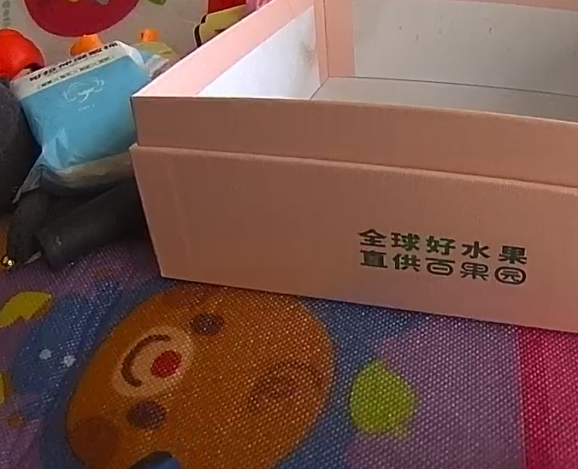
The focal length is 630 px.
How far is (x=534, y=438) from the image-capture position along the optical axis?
0.490 feet

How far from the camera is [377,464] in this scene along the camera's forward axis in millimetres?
151

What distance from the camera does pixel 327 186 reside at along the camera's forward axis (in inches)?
6.94

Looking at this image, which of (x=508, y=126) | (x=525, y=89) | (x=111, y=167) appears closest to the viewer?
(x=508, y=126)

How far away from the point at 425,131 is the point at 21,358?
0.479ft

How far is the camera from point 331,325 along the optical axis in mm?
195

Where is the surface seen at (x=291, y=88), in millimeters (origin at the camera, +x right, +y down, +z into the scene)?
(0, -73, 314)

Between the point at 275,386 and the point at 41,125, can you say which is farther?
the point at 41,125

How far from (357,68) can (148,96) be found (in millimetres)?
195

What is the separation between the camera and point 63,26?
18.14 inches

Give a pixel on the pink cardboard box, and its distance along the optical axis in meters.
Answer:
[468,238], 0.169 meters

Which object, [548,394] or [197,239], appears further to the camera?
[197,239]

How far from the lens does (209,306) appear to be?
20.9cm

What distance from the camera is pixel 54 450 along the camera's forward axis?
16.5 centimetres

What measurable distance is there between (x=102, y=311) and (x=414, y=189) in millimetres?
116

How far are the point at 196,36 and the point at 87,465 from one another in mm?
272

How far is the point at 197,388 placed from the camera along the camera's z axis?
0.588 feet

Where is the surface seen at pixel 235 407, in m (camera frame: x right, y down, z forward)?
(-0.015, 0.047, 0.172)
